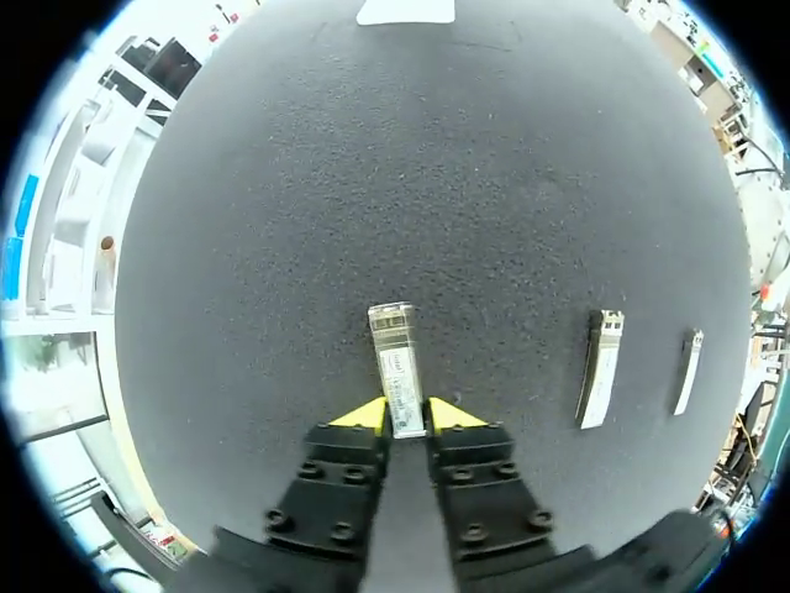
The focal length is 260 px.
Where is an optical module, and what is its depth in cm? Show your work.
Location: (396, 352)
Edges: (380, 372), (417, 368)
Size in pixels = sqrt((417 - 380)^2 + (372 - 368)^2) = 37 px
Actual size: about 1.5 cm
Depth = focal length * actual size / size in pixels = 260 * 1.5 / 37 = 10.5 cm
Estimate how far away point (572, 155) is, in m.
0.102
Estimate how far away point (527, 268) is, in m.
0.102
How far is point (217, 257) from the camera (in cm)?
11.3
